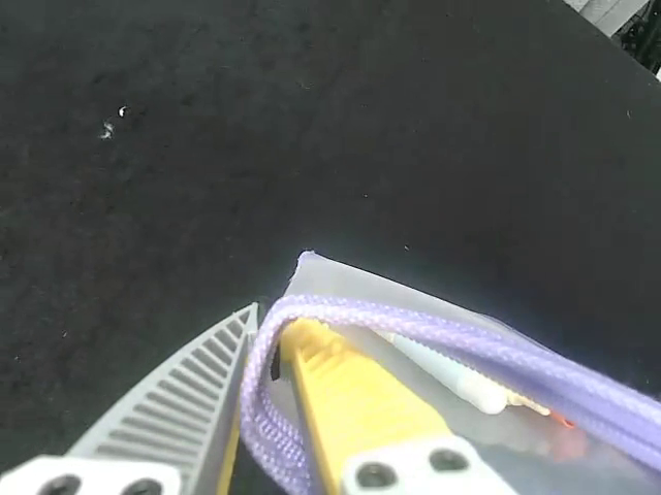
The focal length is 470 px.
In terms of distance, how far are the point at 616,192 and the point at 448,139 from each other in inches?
5.31

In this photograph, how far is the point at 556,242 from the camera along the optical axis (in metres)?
0.333

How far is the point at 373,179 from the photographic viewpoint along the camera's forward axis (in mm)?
310

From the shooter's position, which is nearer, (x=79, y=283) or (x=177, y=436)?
(x=177, y=436)

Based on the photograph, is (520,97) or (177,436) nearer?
(177,436)

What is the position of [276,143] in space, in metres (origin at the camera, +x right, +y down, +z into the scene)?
(-0.027, -0.061, 0.298)

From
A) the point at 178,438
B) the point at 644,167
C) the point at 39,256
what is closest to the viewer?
the point at 178,438

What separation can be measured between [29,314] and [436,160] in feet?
0.875

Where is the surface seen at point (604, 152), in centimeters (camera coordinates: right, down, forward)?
(20.9, -6.4, 34.4)

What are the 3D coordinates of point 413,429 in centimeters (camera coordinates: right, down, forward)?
(1.7, 3.5, 8.6)

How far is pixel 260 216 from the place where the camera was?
29.4 cm

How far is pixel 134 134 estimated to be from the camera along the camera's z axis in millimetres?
281

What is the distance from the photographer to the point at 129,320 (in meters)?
0.276

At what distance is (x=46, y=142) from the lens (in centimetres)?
27.1

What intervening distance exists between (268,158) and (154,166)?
69 mm

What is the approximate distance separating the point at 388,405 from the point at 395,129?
248 mm

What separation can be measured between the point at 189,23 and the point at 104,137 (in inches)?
3.46

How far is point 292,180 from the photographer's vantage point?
0.980 feet

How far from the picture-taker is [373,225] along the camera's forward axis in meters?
0.308

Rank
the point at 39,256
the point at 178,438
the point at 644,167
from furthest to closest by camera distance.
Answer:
the point at 644,167
the point at 39,256
the point at 178,438

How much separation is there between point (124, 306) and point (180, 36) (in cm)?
16.7

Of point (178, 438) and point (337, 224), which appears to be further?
point (337, 224)

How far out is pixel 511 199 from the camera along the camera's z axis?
32.8cm
